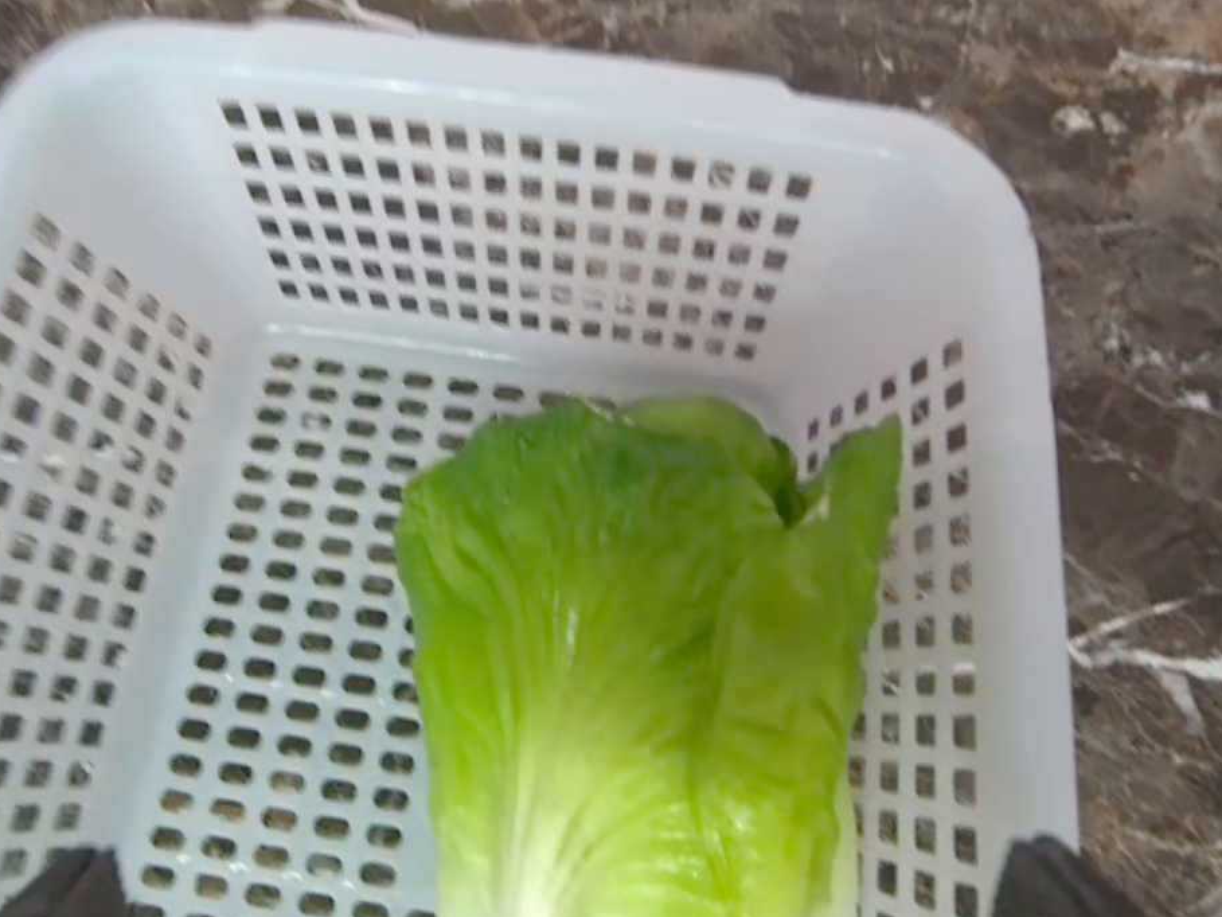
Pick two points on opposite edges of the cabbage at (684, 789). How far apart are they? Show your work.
Physical size ≈ 9.4 cm
Opposite edges: (430, 789), (850, 789)
Size in the image = 850 − 430 = 420 px
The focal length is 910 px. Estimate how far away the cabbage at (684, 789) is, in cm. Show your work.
Depth = focal length × physical size / size in the image = 910 × 9.4 / 420 = 20.4 cm
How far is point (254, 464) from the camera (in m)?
0.306
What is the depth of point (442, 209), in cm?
26.7
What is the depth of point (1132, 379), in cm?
31.7
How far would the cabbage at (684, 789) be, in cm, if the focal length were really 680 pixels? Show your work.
Depth = focal length × physical size / size in the image = 680 × 9.4 / 420 = 15.2 cm
